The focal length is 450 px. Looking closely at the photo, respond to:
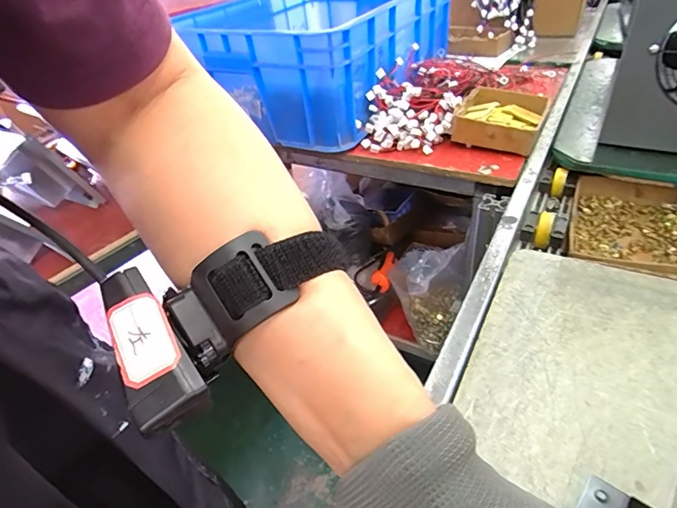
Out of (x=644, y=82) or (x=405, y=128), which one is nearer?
(x=644, y=82)

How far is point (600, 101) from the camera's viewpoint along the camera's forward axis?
0.827 metres

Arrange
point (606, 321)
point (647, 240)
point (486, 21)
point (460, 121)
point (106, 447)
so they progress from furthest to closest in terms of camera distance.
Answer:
point (486, 21)
point (460, 121)
point (647, 240)
point (606, 321)
point (106, 447)

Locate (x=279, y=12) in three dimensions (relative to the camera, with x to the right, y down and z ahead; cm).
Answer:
(-14.8, -60.9, 114.1)

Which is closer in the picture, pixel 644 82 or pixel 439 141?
pixel 644 82

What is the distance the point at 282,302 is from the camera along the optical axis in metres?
0.187

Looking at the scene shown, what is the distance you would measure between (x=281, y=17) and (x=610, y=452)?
1.167 metres

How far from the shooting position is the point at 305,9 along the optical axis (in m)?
1.210

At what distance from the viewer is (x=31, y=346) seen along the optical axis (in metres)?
0.289

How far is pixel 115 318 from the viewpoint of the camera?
19.1 centimetres

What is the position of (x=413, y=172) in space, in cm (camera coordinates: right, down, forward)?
(12.4, -13.4, 73.4)

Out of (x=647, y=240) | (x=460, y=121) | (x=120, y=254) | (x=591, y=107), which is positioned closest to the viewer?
(x=647, y=240)

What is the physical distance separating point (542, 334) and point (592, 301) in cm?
7.7

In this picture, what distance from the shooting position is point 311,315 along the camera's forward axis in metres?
0.180

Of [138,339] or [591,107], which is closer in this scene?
[138,339]

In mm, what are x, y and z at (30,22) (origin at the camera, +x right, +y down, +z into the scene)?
(-110, -83, 164)

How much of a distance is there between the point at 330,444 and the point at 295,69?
660 mm

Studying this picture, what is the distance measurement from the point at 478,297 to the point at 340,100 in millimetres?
444

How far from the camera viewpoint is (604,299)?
438mm

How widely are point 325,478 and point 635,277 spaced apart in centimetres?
87.5

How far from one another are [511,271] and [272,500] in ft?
2.887

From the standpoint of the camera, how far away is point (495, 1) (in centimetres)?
109.7

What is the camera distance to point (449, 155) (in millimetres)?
748
